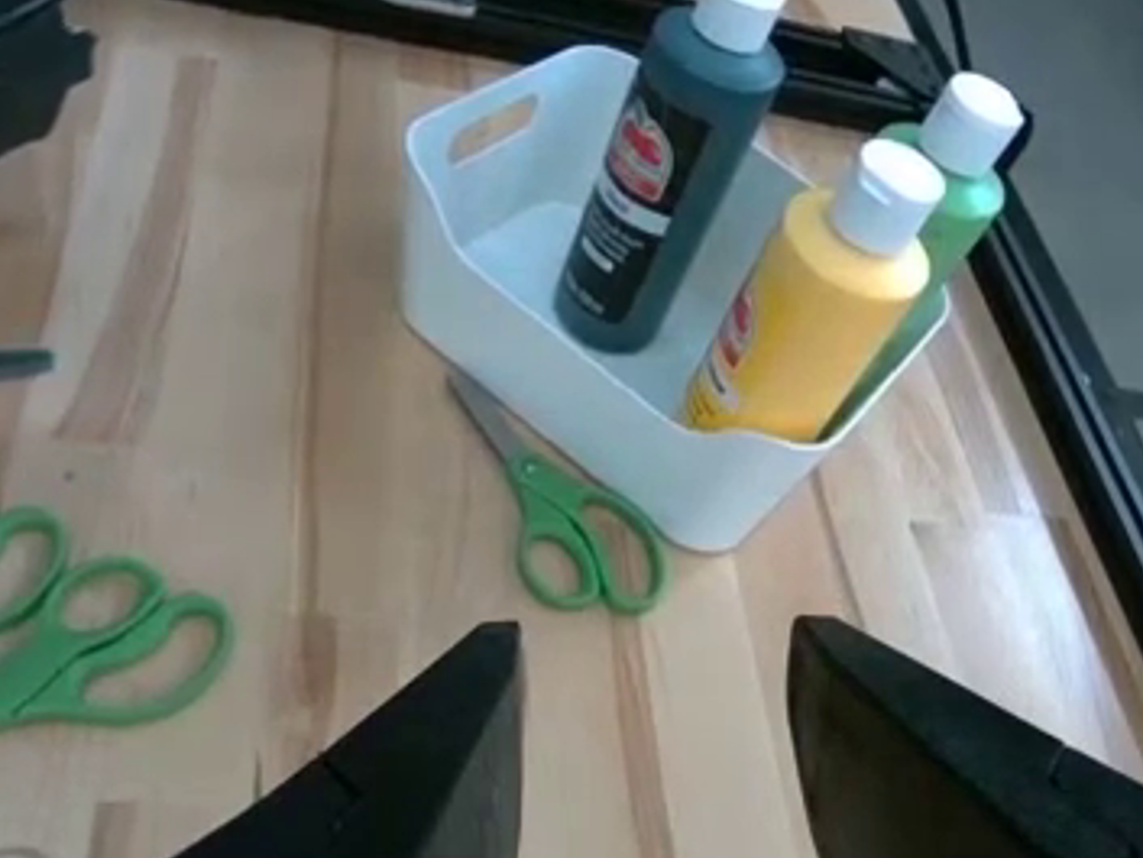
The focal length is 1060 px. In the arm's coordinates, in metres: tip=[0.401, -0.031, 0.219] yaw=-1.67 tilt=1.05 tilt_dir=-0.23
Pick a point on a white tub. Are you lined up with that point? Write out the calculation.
White tub: pixel (516, 247)
Going straight down, the gripper lands: below the image
Error right in the image ≈ 0.009 m
Error up in the image ≈ 0.340 m
Image right, in the arm's axes = (cos(yaw), sin(yaw)) = (cos(-1.67), sin(-1.67)) = (-0.099, -0.995)
Image up, in the arm's axes = (-sin(yaw), cos(yaw)) = (0.995, -0.099)
Move = error right × image right + error up × image up = 0.009 × (-0.099, -0.995) + 0.340 × (0.995, -0.099) = (0.337, -0.043) m
Goal = tip + move = (0.401, -0.031) + (0.337, -0.043) = (0.738, -0.074) m
Distance to move = √(0.337² + (-0.043)²) = 0.340 m
Lined up (within 0.02 m)? 0.340 ≥ 0.02, so no
